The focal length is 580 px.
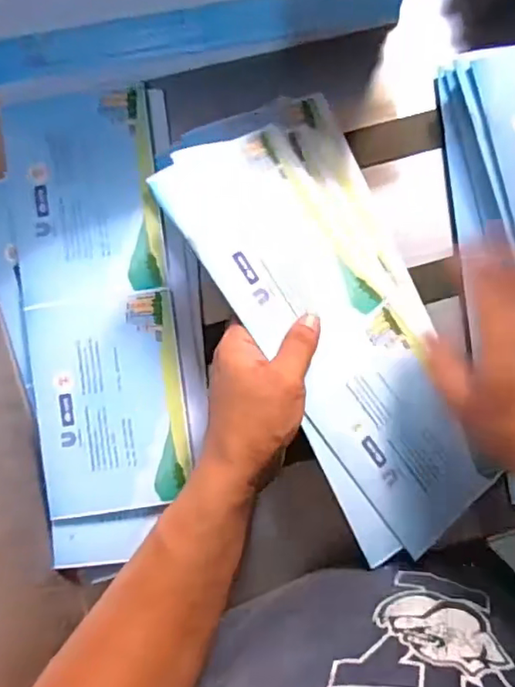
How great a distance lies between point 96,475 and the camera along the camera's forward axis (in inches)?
17.03

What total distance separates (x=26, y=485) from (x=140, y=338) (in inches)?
5.31

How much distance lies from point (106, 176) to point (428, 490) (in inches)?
12.84

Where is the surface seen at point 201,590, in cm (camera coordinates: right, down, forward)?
(-3.1, 14.9, 35.0)

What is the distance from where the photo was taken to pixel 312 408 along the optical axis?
39.0 cm

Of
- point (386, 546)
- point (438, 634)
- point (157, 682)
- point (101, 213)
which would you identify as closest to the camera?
point (438, 634)

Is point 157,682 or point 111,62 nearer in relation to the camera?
point 157,682

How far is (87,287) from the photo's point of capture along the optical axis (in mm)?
441

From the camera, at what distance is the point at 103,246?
1.451ft

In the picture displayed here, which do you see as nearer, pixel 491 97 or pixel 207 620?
pixel 207 620

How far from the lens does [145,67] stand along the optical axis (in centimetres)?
45.4

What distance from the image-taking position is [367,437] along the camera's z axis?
395mm

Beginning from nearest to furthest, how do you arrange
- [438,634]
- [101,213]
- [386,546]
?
[438,634]
[386,546]
[101,213]

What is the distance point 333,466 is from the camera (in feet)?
1.263

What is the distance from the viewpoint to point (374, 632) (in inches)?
12.19

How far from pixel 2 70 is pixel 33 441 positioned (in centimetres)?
26.0

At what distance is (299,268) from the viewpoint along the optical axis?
1.348 feet

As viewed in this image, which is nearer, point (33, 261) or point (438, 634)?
point (438, 634)

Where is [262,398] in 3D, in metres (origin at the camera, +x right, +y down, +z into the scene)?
(0.005, 0.034, 0.352)

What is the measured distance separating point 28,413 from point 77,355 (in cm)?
5.9

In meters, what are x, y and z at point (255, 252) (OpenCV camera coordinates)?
(0.001, -0.061, 0.399)

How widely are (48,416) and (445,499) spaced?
0.967ft

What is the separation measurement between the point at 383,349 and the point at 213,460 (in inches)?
5.85
